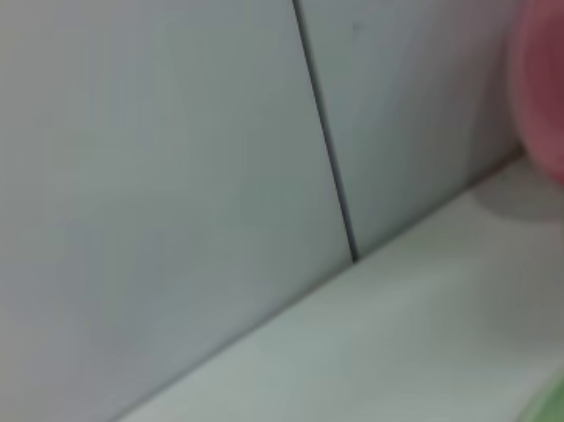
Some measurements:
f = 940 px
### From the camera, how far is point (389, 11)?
45.0 cm

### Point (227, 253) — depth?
47.1 cm

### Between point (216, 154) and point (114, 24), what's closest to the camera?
point (114, 24)

